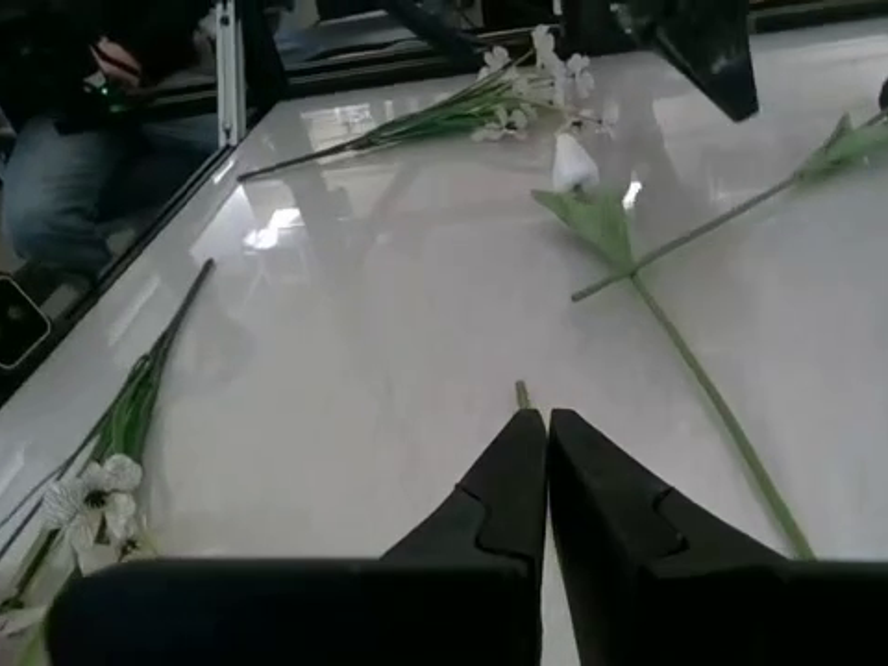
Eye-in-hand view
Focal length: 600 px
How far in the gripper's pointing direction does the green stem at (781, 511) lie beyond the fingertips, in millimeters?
85
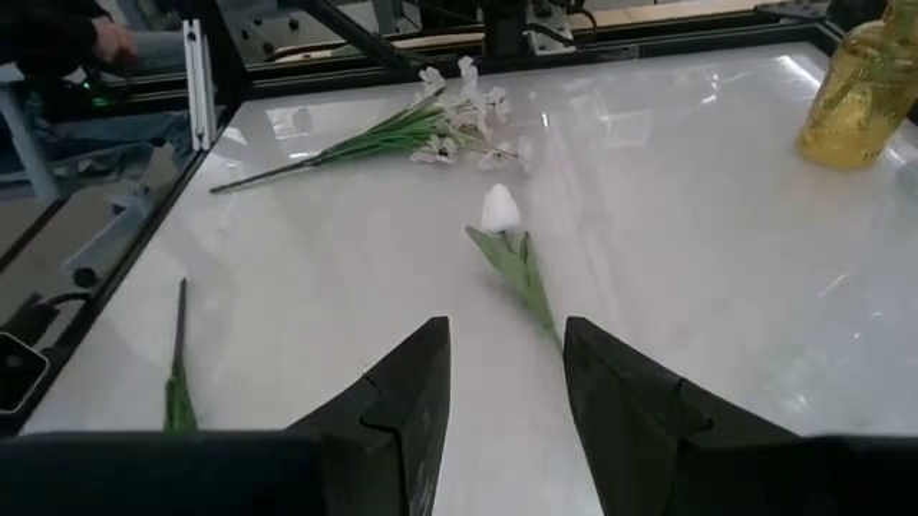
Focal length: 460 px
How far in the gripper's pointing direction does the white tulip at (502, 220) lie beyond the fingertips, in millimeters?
254
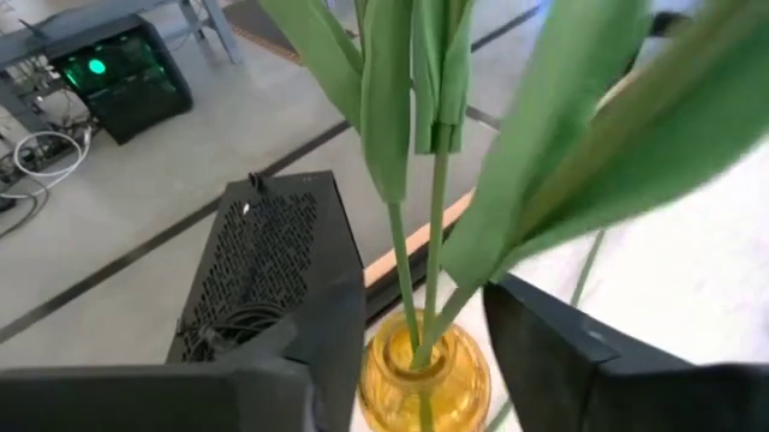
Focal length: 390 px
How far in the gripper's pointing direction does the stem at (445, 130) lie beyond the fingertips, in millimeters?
22
